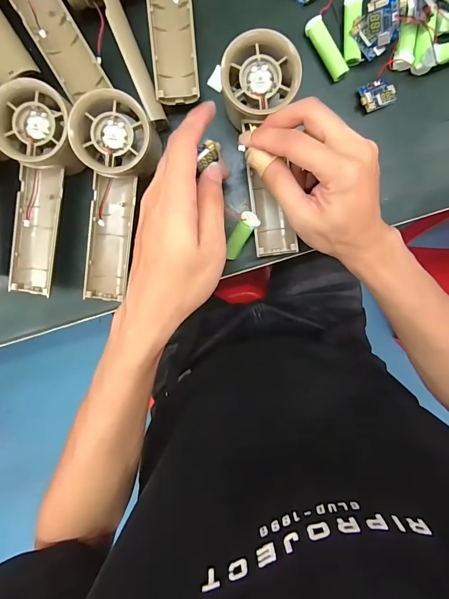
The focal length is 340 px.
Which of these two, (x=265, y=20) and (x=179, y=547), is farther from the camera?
(x=265, y=20)

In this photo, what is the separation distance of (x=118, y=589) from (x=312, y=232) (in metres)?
0.252

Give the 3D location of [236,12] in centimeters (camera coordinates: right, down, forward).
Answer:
(1.1, -24.7, 27.4)

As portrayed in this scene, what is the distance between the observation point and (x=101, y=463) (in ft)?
0.914

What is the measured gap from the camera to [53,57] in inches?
10.14

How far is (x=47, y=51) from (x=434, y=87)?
1.062 ft

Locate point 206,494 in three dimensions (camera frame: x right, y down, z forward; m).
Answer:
(-0.012, 0.145, 0.269)

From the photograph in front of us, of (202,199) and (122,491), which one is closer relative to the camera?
(202,199)

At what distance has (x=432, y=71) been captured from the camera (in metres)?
0.269

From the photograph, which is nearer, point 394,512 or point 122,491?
point 394,512

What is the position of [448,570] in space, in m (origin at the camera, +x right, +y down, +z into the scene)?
(0.127, 0.151, 0.196)

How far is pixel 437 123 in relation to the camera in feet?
0.987

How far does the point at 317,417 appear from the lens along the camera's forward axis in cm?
33.0

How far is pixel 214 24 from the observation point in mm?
276

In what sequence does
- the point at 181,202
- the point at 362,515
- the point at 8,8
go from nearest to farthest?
the point at 181,202 < the point at 362,515 < the point at 8,8

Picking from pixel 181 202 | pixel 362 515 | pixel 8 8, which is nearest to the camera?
pixel 181 202

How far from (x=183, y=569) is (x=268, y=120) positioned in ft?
0.978

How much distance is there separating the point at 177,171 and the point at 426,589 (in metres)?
0.272

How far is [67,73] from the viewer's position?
0.856 ft

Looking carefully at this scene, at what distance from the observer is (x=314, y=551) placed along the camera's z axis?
209mm

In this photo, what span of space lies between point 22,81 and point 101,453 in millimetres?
275

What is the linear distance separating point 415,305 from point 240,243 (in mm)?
155

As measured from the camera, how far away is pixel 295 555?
8.34 inches
